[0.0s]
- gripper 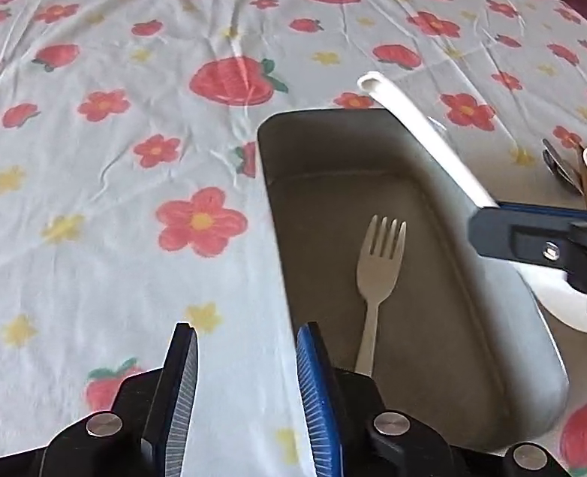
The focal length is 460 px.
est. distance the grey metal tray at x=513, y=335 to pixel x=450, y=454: 7 in
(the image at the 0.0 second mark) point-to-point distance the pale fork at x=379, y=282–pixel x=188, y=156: 6 in
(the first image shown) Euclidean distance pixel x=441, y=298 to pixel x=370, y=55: 11 in
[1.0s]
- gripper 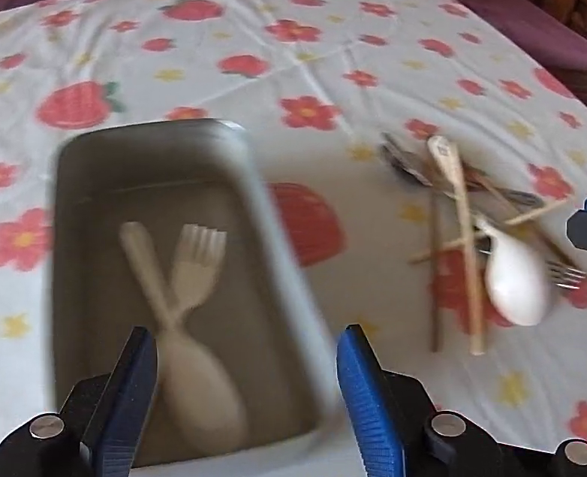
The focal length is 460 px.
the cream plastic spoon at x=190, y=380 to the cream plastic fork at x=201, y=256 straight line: 3 in
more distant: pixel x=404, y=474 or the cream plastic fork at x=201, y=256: the cream plastic fork at x=201, y=256
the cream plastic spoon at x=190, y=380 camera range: 9 in
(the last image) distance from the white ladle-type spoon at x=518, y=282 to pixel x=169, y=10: 20 in
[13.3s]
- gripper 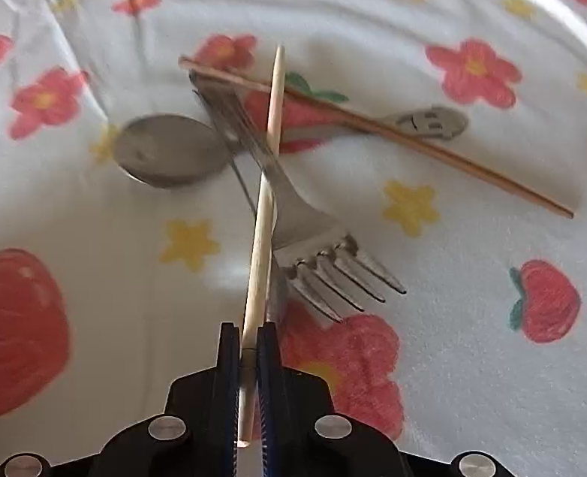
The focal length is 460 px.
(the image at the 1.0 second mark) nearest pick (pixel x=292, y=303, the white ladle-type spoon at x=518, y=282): pixel x=292, y=303
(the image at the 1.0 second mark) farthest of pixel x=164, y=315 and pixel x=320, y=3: pixel x=320, y=3
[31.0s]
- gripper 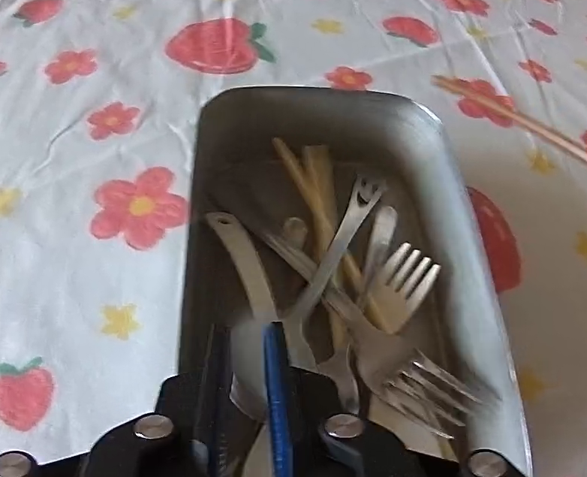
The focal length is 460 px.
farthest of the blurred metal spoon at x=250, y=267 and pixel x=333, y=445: the blurred metal spoon at x=250, y=267
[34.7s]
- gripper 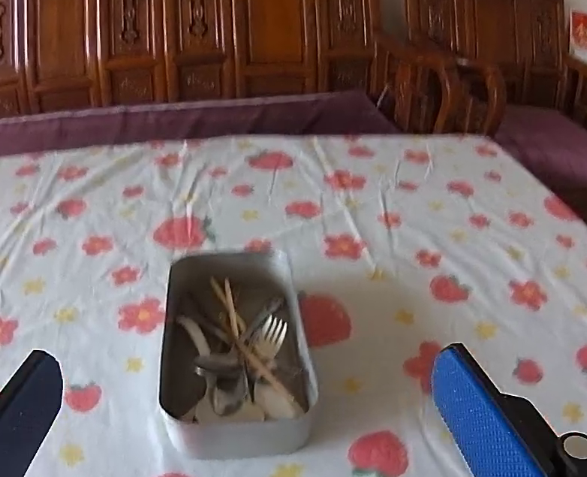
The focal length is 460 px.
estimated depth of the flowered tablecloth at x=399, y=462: 13 in
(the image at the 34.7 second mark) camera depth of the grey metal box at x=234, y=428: 12 in
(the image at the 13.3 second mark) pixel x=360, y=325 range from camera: 7 in
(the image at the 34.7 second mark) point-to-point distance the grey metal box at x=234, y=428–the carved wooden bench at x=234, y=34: 51 in
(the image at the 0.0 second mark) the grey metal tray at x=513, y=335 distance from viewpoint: 9 in
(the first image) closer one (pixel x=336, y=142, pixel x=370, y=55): pixel x=336, y=142
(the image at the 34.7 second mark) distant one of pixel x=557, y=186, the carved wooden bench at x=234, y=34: the carved wooden bench at x=234, y=34
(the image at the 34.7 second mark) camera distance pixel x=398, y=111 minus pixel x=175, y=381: 34 in
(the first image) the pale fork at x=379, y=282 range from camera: 10 in
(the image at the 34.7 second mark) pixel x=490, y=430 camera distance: 3 in
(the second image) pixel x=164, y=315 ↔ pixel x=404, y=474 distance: 8 in
